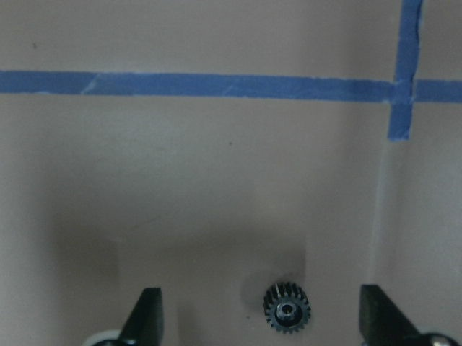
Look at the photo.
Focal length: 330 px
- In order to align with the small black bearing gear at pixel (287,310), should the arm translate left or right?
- right
